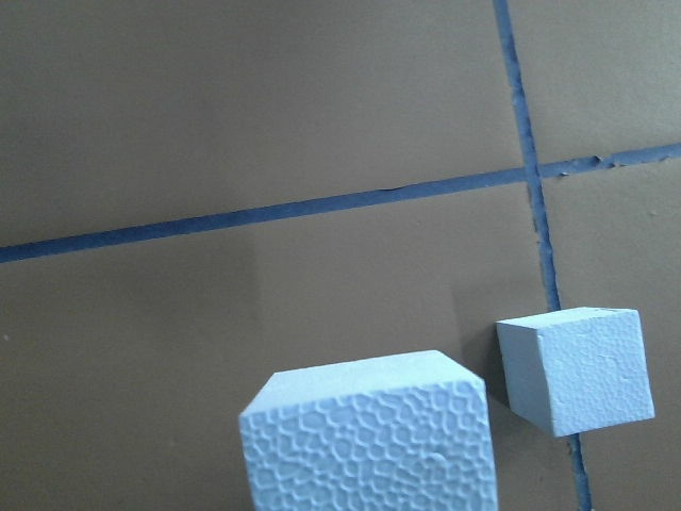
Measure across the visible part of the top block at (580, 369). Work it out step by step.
Physical size ≈ 8.0 cm
Edge pixels: (507, 382), (645, 358)
Size in pixels = √((645 − 507)² + (382 − 358)²) = 140 px
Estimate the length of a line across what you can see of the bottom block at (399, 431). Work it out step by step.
Physical size ≈ 7.9 cm
Edge pixels: (241, 431), (488, 431)
Size in pixels = 488 − 241 = 247 px
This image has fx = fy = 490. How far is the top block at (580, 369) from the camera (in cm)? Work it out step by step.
Depth = focal length × physical size / size in pixels = 490 × 8.0 / 140 = 28.0 cm
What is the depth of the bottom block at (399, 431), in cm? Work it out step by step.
Depth = focal length × physical size / size in pixels = 490 × 7.9 / 247 = 15.7 cm
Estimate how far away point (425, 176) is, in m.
0.334
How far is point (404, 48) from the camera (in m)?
0.337
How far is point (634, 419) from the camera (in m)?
0.273
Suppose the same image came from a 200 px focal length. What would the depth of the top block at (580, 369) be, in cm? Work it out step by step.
Depth = focal length × physical size / size in pixels = 200 × 8.0 / 140 = 11.4 cm
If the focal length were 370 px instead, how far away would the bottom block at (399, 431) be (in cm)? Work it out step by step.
Depth = focal length × physical size / size in pixels = 370 × 7.9 / 247 = 11.8 cm
